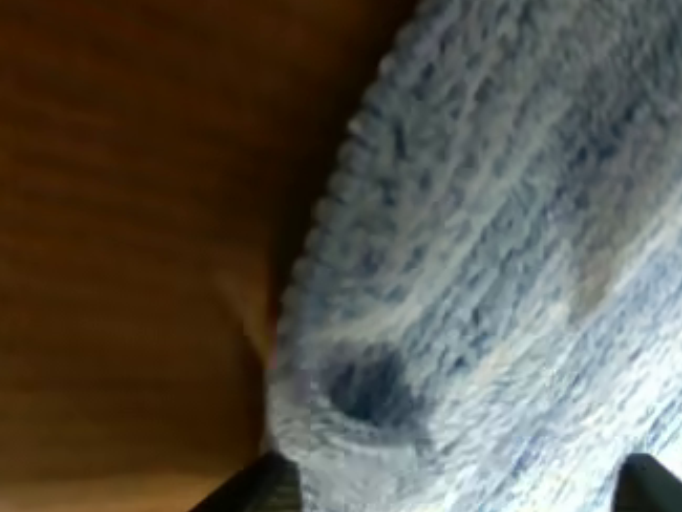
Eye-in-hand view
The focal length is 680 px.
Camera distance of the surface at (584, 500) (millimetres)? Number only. 157
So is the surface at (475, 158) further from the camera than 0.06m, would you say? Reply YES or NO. YES
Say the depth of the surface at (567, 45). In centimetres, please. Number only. 7.4
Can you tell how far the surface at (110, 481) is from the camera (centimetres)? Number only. 8.8
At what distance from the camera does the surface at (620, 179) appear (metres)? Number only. 0.092
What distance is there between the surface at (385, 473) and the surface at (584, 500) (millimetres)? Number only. 73
